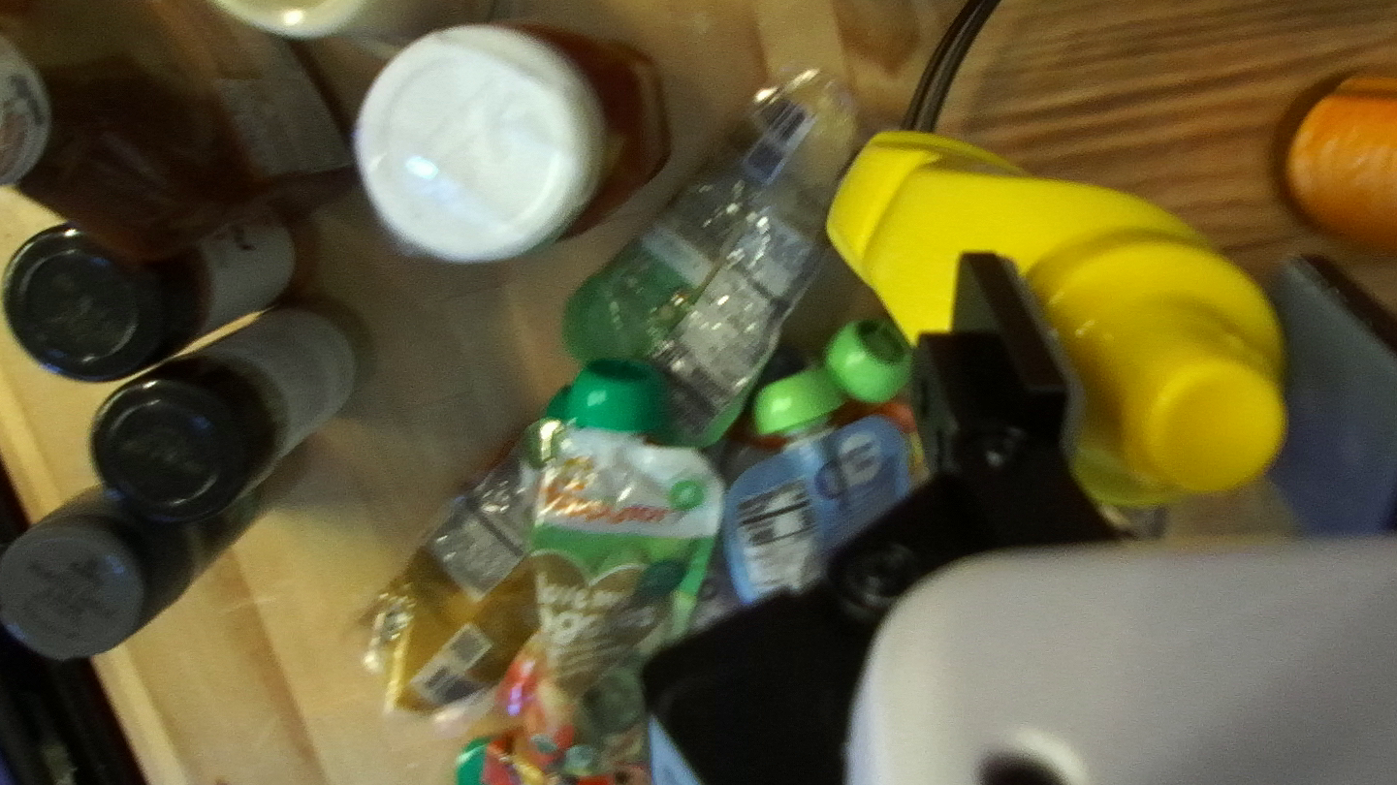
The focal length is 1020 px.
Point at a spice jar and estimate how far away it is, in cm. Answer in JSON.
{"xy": [513, 115], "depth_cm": 22.6}
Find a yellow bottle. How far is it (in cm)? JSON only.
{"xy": [1159, 315], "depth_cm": 14.1}
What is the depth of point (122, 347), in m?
0.278
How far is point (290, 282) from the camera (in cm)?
37.8
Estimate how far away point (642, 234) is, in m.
0.366
